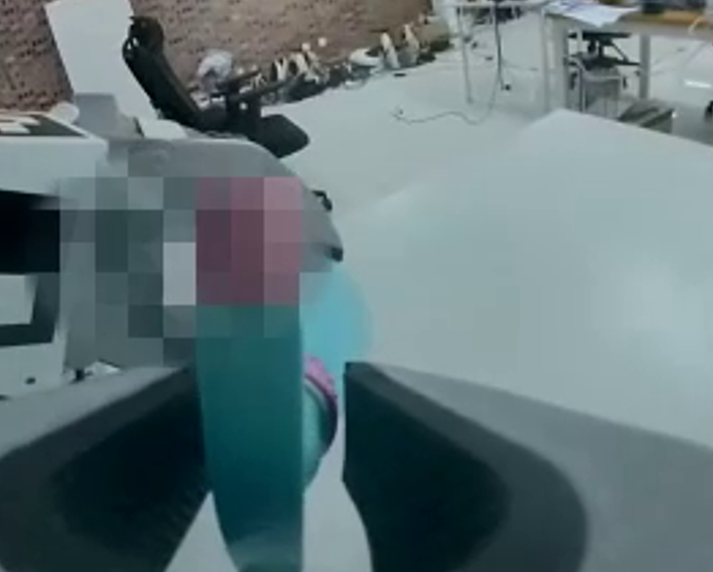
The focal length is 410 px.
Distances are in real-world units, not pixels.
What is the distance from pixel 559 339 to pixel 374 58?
429.1 cm

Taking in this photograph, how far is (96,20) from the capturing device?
2.90m

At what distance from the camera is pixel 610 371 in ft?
1.04

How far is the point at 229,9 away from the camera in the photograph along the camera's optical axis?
11.672 ft

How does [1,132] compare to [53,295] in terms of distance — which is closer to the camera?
[1,132]

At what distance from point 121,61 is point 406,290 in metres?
4.28

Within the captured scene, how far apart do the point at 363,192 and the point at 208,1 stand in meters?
3.19

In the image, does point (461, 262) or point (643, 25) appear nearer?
point (461, 262)

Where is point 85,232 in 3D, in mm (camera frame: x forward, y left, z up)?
(109, 82, 12)

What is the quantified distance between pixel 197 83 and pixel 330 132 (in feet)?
6.75

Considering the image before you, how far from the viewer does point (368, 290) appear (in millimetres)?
441

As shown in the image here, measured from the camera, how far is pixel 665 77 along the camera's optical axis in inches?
94.36

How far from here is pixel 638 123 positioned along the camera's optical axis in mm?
1586

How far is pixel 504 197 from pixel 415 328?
23.4 centimetres

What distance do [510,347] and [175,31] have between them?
4.50m

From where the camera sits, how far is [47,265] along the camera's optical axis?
0.10 metres

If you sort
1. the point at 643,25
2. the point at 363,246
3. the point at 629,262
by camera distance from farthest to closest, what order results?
the point at 643,25 > the point at 363,246 > the point at 629,262

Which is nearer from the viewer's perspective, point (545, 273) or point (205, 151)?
point (205, 151)

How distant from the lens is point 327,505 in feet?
0.96

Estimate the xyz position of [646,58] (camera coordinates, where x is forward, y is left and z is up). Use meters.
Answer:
(1.881, -1.693, 1.134)

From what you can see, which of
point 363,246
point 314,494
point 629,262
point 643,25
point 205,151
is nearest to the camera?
point 205,151

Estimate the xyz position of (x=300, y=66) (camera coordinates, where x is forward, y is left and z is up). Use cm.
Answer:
(386.5, 54.7, 228.4)

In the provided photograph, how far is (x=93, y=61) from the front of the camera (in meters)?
3.10
